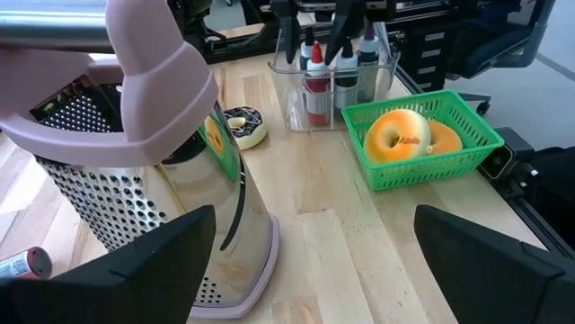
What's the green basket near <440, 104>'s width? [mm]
Approximately 155 mm.
